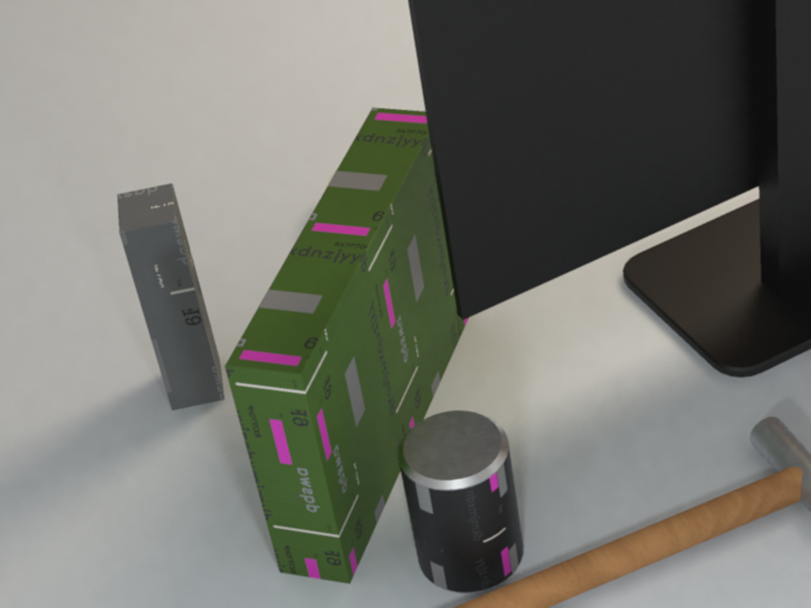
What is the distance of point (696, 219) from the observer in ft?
5.17

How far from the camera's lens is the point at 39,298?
1616mm

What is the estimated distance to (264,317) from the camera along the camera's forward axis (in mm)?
1239

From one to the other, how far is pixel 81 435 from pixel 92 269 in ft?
0.69

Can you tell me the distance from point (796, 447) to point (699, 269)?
231 millimetres

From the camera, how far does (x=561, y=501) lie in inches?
53.15

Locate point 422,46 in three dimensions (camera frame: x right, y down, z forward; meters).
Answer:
(0.011, -0.166, 1.212)

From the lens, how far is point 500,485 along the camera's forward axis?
124.3cm

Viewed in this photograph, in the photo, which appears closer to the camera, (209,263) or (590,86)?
(590,86)

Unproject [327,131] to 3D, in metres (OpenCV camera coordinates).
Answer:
(-0.072, -0.160, 1.750)

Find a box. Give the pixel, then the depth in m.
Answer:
(170, 295), 1.411 m

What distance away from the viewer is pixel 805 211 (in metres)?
1.43

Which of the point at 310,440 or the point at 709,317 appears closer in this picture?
the point at 310,440

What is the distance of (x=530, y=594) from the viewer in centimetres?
125.7

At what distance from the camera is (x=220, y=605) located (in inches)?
51.90

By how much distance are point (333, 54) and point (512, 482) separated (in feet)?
2.32

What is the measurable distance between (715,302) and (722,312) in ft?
0.04

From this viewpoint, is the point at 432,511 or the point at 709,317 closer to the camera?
the point at 432,511
